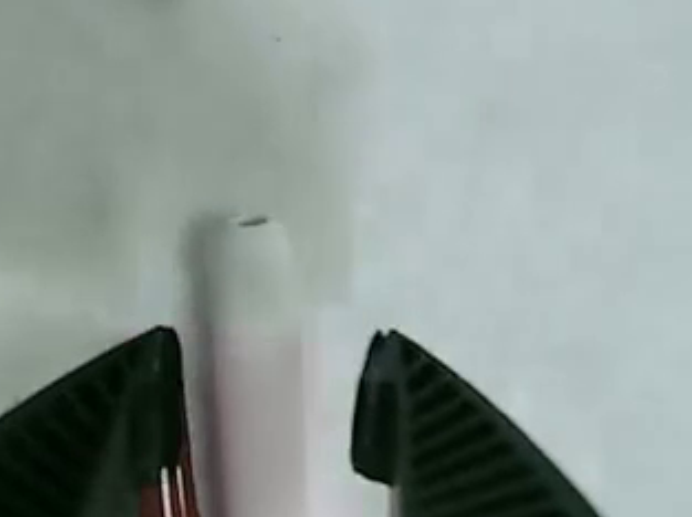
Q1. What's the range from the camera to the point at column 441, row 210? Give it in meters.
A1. About 0.144 meters from the camera.

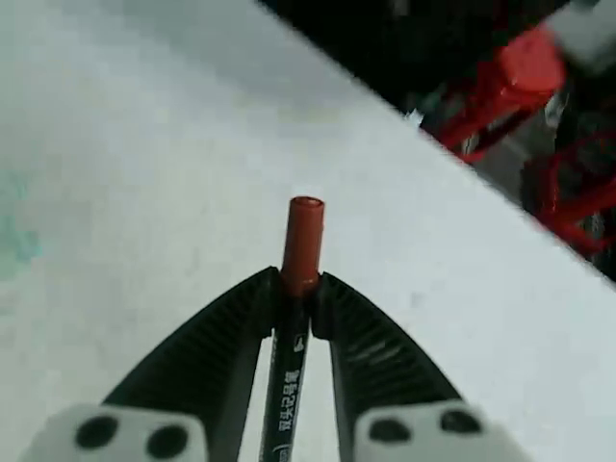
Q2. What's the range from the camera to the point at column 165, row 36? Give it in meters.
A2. About 0.363 meters from the camera.

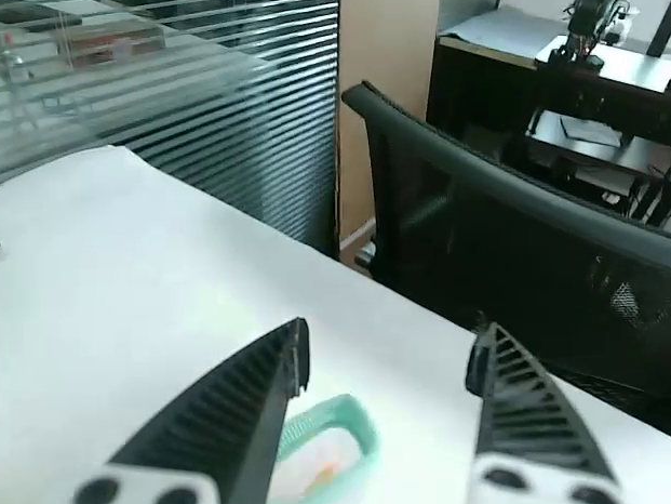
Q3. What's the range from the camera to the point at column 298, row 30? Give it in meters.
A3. About 0.986 meters from the camera.

